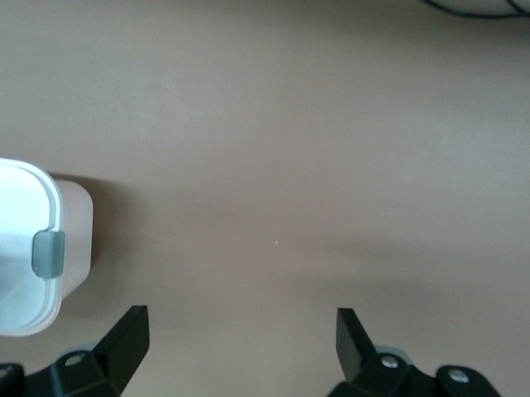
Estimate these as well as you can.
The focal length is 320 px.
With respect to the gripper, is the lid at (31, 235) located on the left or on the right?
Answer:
Left
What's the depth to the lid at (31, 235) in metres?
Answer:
0.424 m
